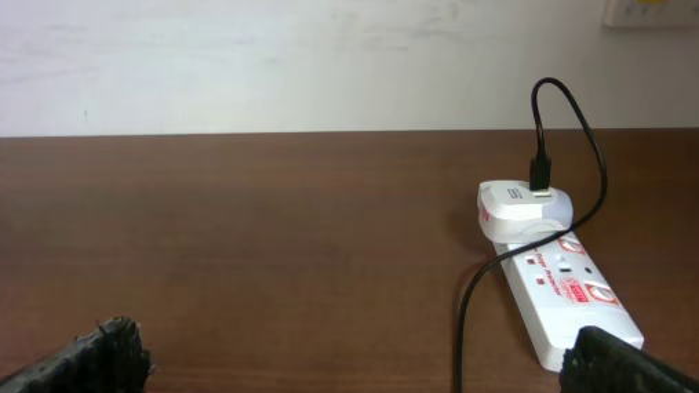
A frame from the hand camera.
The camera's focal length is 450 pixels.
### Along the viewing direction, how far away is the spot at [6, 11]? Answer in centimetres. Reply in plain English.
54.6 cm.

### Along the viewing direction, how far away is the spot at [326, 192]? Answer in centimetres. Reply in plain English.
48.6 cm.

### Along the viewing direction, how far away is the spot at [349, 298]? Answer in centimetres. Reply in plain English.
34.9 cm.

### Along the viewing direction, how far away is the spot at [312, 163]? Answer in centimetres. Reply in plain English.
54.5 cm.

### Along the viewing direction, how far away is the spot at [193, 288]? Answer in centimetres. Reply in plain English.
36.3 cm.

